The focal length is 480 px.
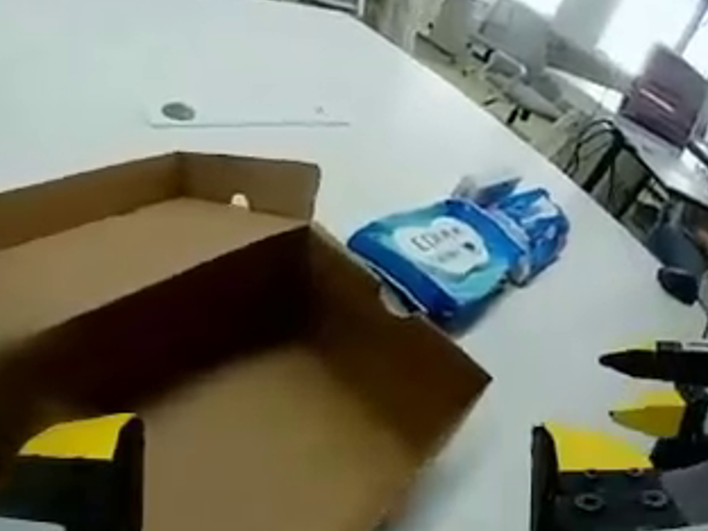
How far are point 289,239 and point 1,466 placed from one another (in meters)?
0.226

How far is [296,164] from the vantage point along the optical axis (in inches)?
12.58

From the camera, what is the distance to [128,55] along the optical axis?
1.877 ft

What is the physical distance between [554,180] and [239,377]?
2.383 feet

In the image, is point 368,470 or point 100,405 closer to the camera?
point 100,405

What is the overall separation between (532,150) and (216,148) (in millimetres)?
666

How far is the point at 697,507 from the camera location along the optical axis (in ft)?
0.932

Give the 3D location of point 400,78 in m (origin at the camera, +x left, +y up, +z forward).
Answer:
(-0.097, 0.376, 0.912)

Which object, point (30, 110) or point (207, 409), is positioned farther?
point (30, 110)

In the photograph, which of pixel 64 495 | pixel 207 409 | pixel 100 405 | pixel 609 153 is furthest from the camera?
pixel 609 153

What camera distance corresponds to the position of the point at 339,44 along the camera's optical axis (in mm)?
940

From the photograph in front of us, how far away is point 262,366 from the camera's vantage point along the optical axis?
320mm

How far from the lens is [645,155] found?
91.1 cm

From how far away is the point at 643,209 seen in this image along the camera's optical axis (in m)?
2.032

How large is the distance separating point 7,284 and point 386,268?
289 mm

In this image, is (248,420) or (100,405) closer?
(100,405)

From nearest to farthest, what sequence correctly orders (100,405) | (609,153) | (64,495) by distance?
(64,495) → (100,405) → (609,153)

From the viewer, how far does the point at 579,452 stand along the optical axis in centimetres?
9.2

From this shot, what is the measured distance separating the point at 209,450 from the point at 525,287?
0.389 meters

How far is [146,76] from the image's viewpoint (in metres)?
0.547

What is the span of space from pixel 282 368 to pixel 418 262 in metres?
0.151

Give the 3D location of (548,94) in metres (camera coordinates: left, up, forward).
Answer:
(-1.242, 1.050, 2.708)

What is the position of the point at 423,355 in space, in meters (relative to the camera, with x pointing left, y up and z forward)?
(-0.042, -0.056, 0.289)
